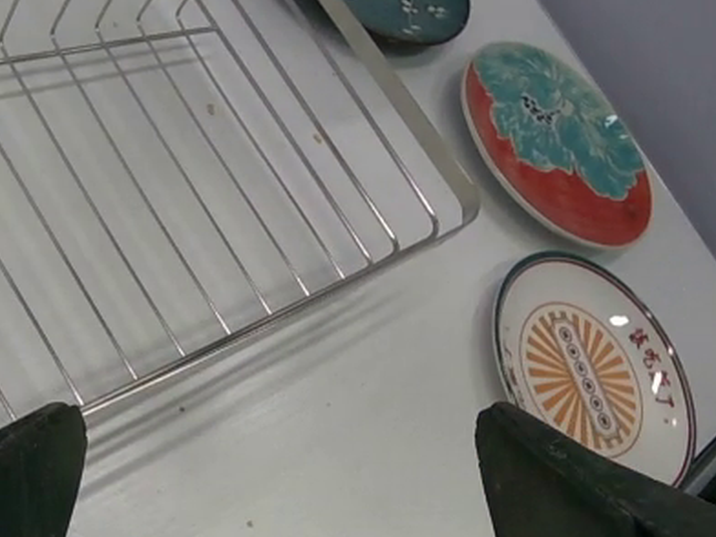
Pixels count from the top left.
[request] Work out how far the spot at x=665, y=141 is from the camera's viewpoint. In m, please.
[reply] It's roughly 0.809 metres from the lens.
[request] What depth does the camera see the spot at x=545, y=22 at, in m?
[reply] Its depth is about 0.786 metres.
[request] I want to know how far the rack at pixel x=86, y=121 is from the spot at x=105, y=108. In m, please.
[reply] Just about 0.017 metres.
[request] What's the camera's distance to the rack at pixel x=86, y=121, in m?
[reply] The depth is 0.426 metres.
[request] I need the actual distance from the spot at x=371, y=181 to the spot at x=545, y=22, not the on-screen one. In m, please.
[reply] ~0.370 metres
[request] Range to the spot at x=108, y=17, in m?
[reply] Around 0.474 metres.
[request] How far back is the spot at x=652, y=48 relative to the spot at x=371, y=181, as seen by the camera, in m?
[reply] The spot at x=652, y=48 sits 0.262 metres further back.
